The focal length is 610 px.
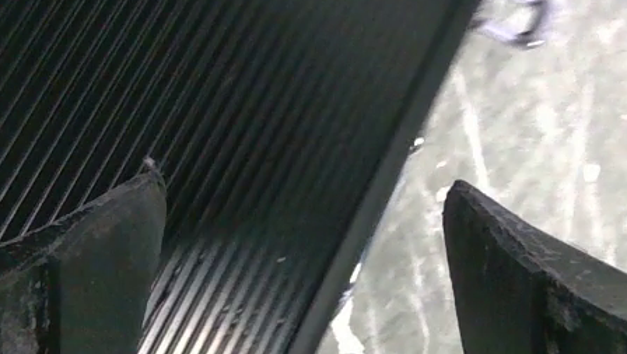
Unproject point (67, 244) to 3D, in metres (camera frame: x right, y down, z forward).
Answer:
(-0.040, 0.011, 0.100)

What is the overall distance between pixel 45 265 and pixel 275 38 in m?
0.15

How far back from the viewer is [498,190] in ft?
1.07

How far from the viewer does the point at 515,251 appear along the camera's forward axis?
9.7 cm

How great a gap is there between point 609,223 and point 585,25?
0.12m

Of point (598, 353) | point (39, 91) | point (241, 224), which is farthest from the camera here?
point (241, 224)

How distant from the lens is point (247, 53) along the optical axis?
0.714ft

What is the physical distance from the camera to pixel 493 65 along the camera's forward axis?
0.32m

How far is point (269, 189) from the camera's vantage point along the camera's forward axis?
22.6 cm

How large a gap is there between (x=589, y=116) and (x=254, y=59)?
227mm

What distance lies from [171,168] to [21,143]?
0.156 feet

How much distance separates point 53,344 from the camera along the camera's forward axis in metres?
0.09

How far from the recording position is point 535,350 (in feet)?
0.28

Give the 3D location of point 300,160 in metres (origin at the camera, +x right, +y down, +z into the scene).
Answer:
(-0.005, -0.007, 0.230)

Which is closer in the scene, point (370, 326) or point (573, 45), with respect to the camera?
point (370, 326)

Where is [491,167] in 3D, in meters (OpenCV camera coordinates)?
(0.096, -0.006, 0.324)

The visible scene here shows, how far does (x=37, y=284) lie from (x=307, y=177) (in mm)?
150

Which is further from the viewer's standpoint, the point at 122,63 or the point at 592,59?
the point at 592,59

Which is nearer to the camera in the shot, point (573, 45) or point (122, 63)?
point (122, 63)

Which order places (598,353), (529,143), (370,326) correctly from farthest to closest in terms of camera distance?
(529,143)
(370,326)
(598,353)

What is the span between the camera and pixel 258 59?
0.22 metres

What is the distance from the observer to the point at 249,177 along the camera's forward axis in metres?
0.22
